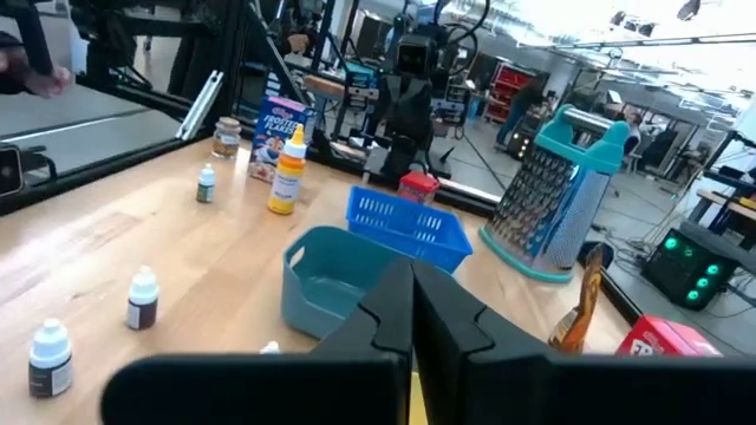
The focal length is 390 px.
Q: With a left-right mirroring error, which side of the gripper would the small white-capped bottle at pixel (51, 370) show up on in the camera image, left or right?
1) left
2) right
A: 2
Q: Moving the red carton at pixel (657, 337) the greatest distance sideways to touch a side border, which border, left or right, would it touch?
1) right
2) left
A: 2
Q: From the viewpoint of someone looking back toward the camera, is the red carton at pixel (657, 337) on their right or left?
1) right
2) left
A: 2
